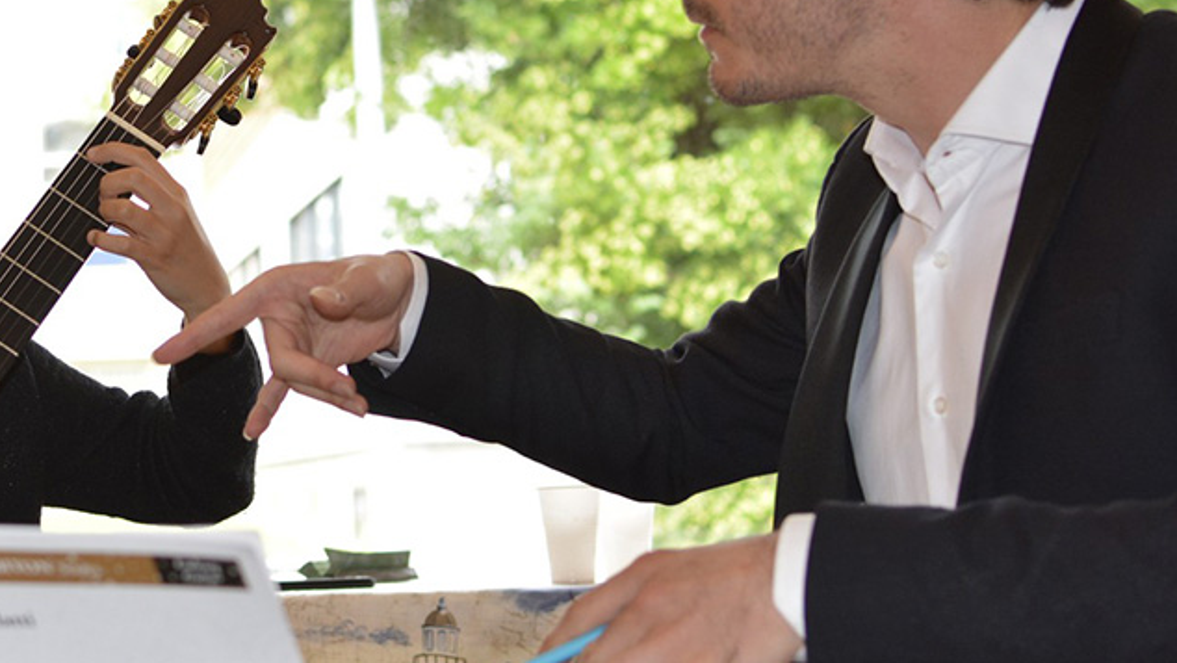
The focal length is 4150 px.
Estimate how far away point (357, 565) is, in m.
3.498
